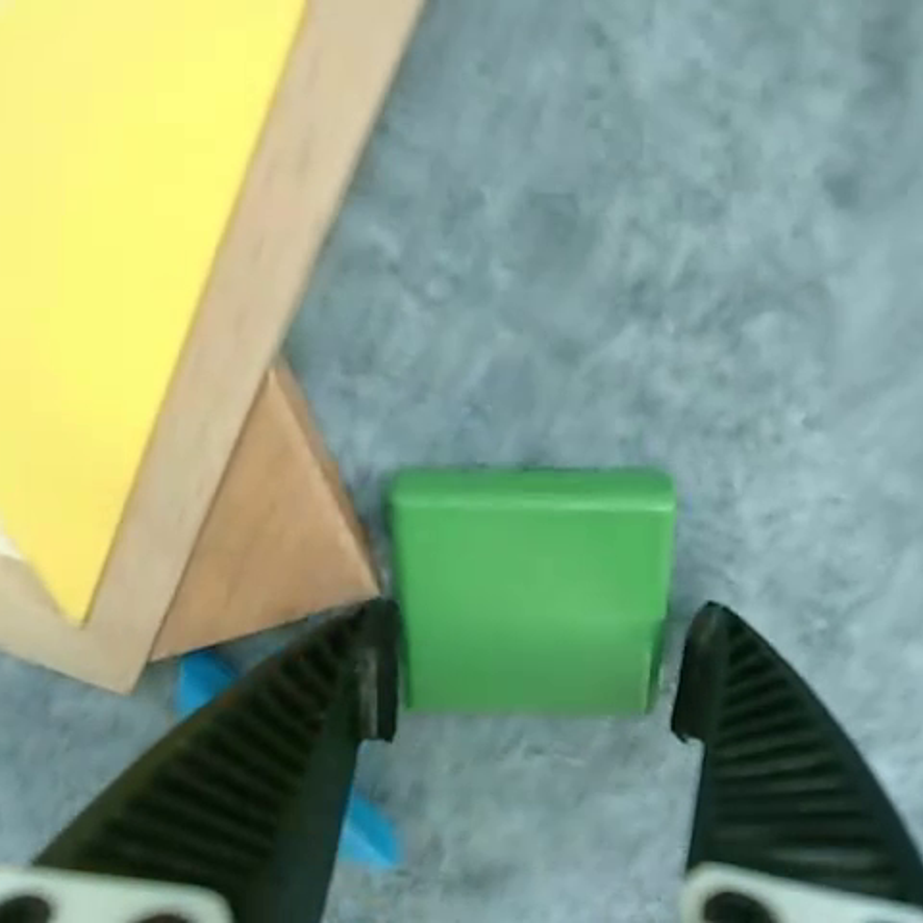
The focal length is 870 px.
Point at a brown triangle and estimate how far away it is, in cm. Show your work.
Pixel: (268, 541)
Edges: (212, 508), (377, 576)
Span in pixels = √((377 - 212)² + (576 - 508)²) = 178 px
Physical span ≈ 2.3 cm
Depth = focal length · physical span / span in pixels = 870 · 2.3 / 178 = 11.2 cm
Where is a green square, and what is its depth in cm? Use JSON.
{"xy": [531, 589], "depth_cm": 11.2}
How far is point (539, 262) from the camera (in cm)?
10.3
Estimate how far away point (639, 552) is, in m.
0.109
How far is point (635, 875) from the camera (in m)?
0.150
